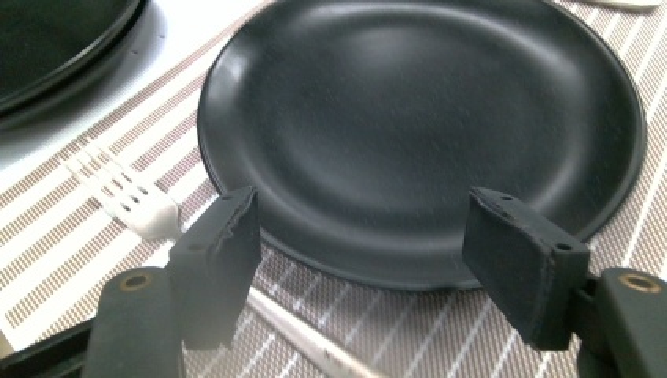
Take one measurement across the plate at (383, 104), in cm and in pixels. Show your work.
Real size ≈ 19.1 cm
Edge pixels: (200, 144), (644, 144)
Size in pixels = 644 - 200 = 444 px
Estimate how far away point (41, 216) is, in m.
0.179
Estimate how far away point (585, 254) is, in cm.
6.3
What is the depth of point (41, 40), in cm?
23.1
